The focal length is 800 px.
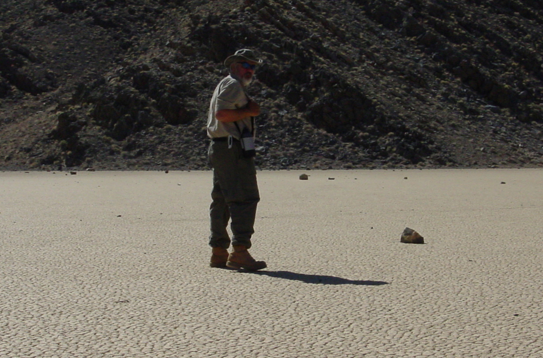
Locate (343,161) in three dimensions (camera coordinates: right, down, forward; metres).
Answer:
(2.67, -0.64, 29.80)

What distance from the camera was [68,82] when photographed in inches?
1590

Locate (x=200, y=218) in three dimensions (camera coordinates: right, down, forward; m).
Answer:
(-0.94, 0.53, 10.60)

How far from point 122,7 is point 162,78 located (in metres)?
14.1

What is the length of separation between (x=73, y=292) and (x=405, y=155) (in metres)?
25.6

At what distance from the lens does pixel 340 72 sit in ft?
112

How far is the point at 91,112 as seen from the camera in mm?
33437

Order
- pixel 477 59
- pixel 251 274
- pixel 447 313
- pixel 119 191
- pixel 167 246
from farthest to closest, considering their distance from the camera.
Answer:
1. pixel 477 59
2. pixel 119 191
3. pixel 167 246
4. pixel 251 274
5. pixel 447 313

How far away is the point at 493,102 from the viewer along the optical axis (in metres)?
36.8

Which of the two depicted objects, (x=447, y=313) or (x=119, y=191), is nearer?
(x=447, y=313)

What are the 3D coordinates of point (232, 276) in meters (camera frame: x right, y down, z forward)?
(-0.31, 0.77, 6.40)

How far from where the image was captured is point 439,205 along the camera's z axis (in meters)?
12.7

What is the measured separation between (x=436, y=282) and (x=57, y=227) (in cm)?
507

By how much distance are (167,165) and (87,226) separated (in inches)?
796

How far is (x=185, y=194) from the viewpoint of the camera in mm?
15363

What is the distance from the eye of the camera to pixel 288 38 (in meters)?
35.4

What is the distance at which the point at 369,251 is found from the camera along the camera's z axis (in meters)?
7.64

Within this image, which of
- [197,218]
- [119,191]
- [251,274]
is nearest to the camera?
[251,274]

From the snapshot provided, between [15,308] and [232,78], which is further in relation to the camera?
[232,78]

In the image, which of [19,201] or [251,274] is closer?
[251,274]

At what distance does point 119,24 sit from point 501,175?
27083mm

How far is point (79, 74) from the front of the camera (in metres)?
40.9

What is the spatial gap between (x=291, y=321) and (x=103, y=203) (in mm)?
8889
